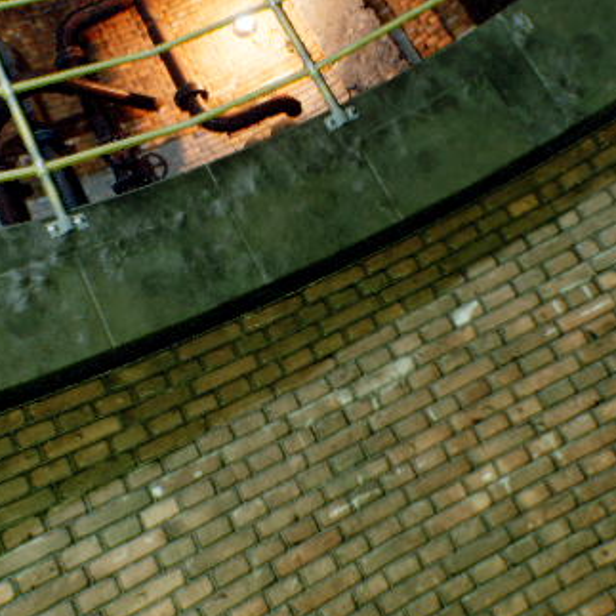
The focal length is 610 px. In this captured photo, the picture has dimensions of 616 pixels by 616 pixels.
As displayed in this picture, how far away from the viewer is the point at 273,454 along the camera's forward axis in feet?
9.67

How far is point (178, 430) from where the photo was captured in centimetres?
289

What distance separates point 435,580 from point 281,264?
164 cm

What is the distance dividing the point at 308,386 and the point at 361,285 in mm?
601

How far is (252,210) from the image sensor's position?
115 inches

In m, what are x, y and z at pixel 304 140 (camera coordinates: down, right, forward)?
(-0.85, -0.02, 3.04)

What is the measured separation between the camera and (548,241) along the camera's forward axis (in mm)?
3173

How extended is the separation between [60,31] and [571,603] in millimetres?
7086

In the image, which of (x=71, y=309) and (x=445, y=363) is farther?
(x=445, y=363)

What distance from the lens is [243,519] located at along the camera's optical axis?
283cm

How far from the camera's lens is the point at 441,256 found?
3.24 metres

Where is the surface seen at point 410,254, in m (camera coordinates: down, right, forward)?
(-0.29, 0.55, 3.26)

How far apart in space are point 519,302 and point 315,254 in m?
1.10

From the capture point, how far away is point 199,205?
9.54 feet

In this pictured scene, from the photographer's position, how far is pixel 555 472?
3.01m

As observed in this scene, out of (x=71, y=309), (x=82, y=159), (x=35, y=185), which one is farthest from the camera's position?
(x=35, y=185)

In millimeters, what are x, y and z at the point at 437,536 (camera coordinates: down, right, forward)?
(1076, 611, 2941)

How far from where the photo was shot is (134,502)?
273 centimetres

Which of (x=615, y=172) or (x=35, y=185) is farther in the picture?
(x=35, y=185)

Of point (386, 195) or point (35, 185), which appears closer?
point (386, 195)

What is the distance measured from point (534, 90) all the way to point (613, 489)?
6.36 ft

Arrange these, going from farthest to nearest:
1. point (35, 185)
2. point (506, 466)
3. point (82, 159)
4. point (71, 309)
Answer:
point (35, 185)
point (506, 466)
point (82, 159)
point (71, 309)

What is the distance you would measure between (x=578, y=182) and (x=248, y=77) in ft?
15.7
